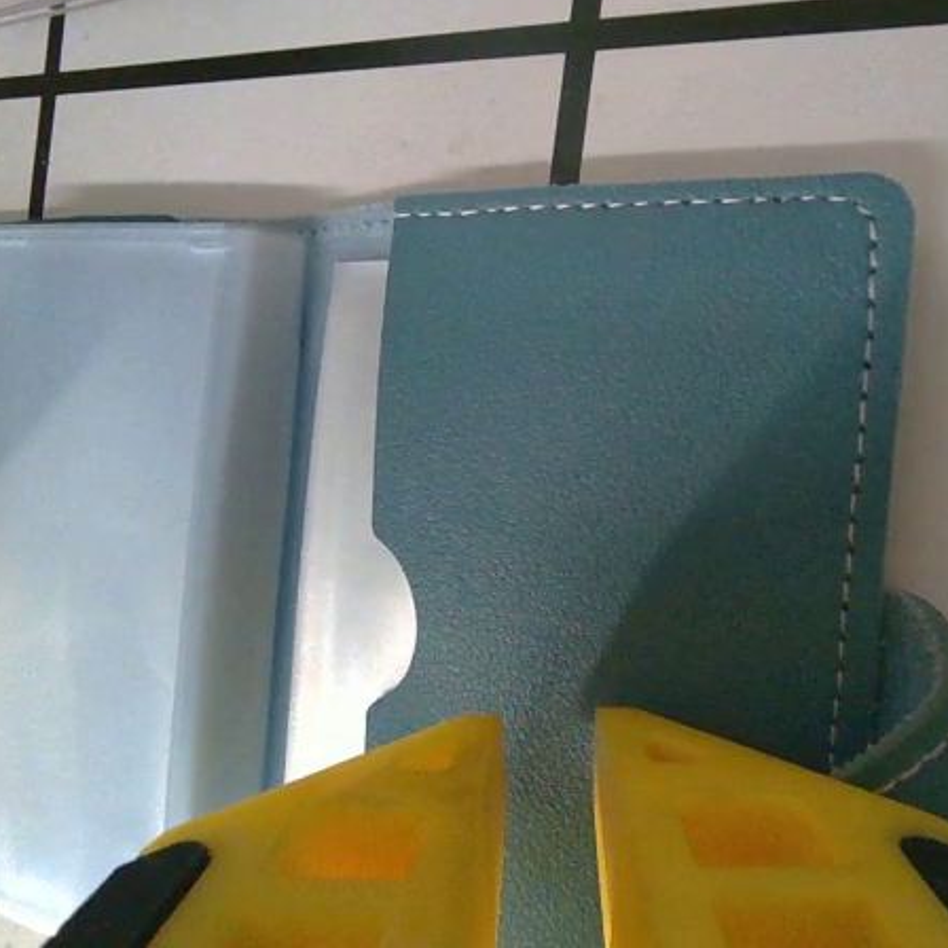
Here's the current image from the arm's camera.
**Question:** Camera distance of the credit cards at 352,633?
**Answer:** The credit cards at 352,633 sits about 108 mm away.

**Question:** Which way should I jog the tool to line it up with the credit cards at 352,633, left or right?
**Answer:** It's left for the credit cards at 352,633.

